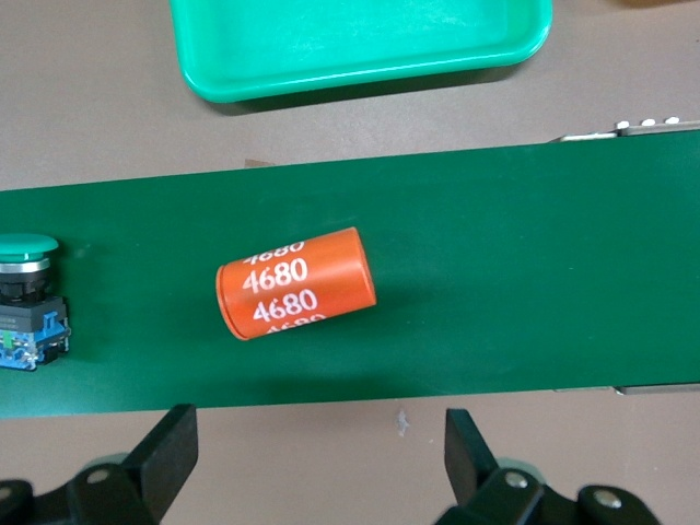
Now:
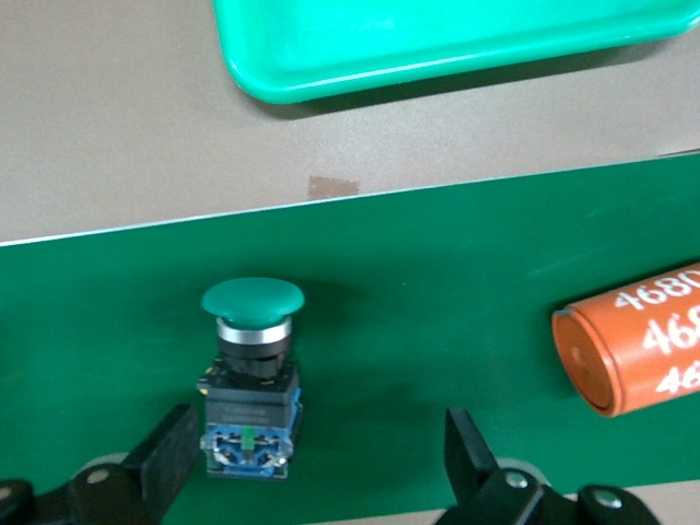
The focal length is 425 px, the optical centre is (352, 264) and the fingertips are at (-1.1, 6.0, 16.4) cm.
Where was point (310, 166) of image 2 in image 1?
[246, 152]
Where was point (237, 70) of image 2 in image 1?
[188, 77]
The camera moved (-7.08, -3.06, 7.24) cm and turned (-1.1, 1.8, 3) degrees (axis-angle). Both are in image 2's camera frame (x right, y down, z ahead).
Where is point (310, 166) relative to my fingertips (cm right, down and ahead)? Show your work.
Same point in image 1: (246, 152)
Lens distortion: small
With the camera's turn undone = (246, 152) rotated by (1.1, -1.8, -3) degrees = (225, 148)
Disparity in x = 225 - 310 = -85 px
Pixels from centre = 225 - 352 = -127 px
Depth = (focal length × move right - pixels from centre × move ahead) / disparity = (425 × (-7.08) - (-127) × 7.24) / (-85) = (-3009 - (-919.48)) / (-85) = -2089.52 / (-85) = 24.6 cm
Right of the camera = (x - centre x) × depth / focal length = (310 - 352) × 24.6 / 425 = -2.4 cm
Down from the camera = (y - centre y) × depth / focal length = (166 - 264) × 24.6 / 425 = -5.7 cm
From the fingertips = (right, down, depth) - fingertips = (-2.4, -5.7, 24.6) - (-1.1, 6.0, 16.4) = (-1.3, -11.7, 8.2) cm
If I closed now, would that point be between the fingertips? no
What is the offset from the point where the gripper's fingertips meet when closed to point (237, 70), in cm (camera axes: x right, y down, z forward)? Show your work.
Same point in image 1: (188, 77)
Lens distortion: small
With the camera's turn undone = (188, 77) rotated by (1.1, -1.8, -3) degrees = (161, 74)
Disparity in x = 161 - 237 = -76 px
Pixels from centre = 161 - 352 = -191 px
Depth = (focal length × move right - pixels from centre × move ahead) / disparity = (425 × (-7.08) - (-191) × 7.24) / (-76) = (-3009 - (-1382.84)) / (-76) = -1626.16 / (-76) = 21.4 cm
Right of the camera = (x - centre x) × depth / focal length = (237 - 352) × 21.4 / 425 = -5.8 cm
Down from the camera = (y - centre y) × depth / focal length = (70 - 264) × 21.4 / 425 = -9.8 cm
From the fingertips = (right, down, depth) - fingertips = (-5.8, -9.8, 21.4) - (-1.1, 6.0, 16.4) = (-4.7, -15.8, 5.0) cm
If I closed now, would that point be between the fingertips? no
